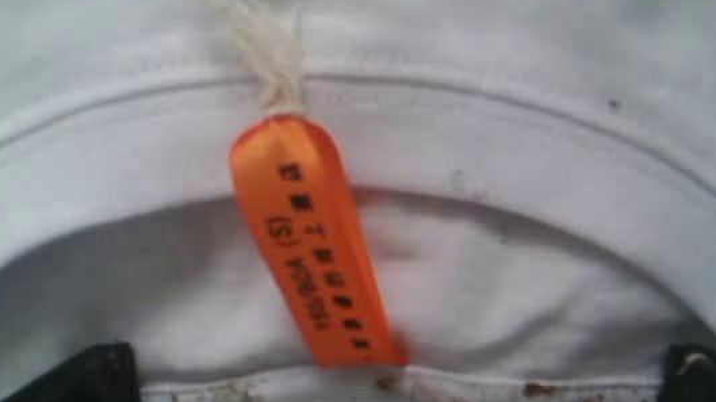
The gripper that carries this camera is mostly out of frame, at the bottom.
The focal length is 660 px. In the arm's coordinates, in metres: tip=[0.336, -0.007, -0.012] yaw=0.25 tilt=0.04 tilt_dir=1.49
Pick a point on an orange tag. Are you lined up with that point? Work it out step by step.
Orange tag: pixel (295, 198)
Where the gripper would land: (405, 392)
Error right in the picture ≈ -0.016 m
Error up in the picture ≈ 0.040 m
Picture right, in the arm's axes = (cos(yaw), sin(yaw)) = (cos(0.25), sin(0.25)) = (0.969, 0.247)
Picture up, in the arm's axes = (-sin(yaw), cos(yaw)) = (-0.247, 0.969)
Move = error right · picture right + error up · picture up = -0.016 · (0.969, 0.247) + 0.040 · (-0.247, 0.969) = (-0.025, 0.035) m
Target = tip + move = (0.336, -0.007) + (-0.025, 0.035) = (0.311, 0.028) m
Distance to move = √((-0.025)² + 0.035²) = 0.043 m
Lined up (within 0.02 m)? 0.043 ≥ 0.02, so no
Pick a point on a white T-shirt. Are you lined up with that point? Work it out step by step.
White T-shirt: pixel (578, 113)
Where the gripper would land: (405, 392)
Error right in the picture ≈ 0.027 m
Error up in the picture ≈ 0.050 m
Picture right, in the arm's axes = (cos(yaw), sin(yaw)) = (cos(0.25), sin(0.25)) = (0.969, 0.247)
Picture up, in the arm's axes = (-sin(yaw), cos(yaw)) = (-0.247, 0.969)
Move = error right · picture right + error up · picture up = 0.027 · (0.969, 0.247) + 0.050 · (-0.247, 0.969) = (0.014, 0.055) m
Target = tip + move = (0.336, -0.007) + (0.014, 0.055) = (0.350, 0.048) m
Distance to move = √(0.014² + 0.055²) = 0.057 m
Lined up (within 0.02 m)? 0.057 ≥ 0.02, so no
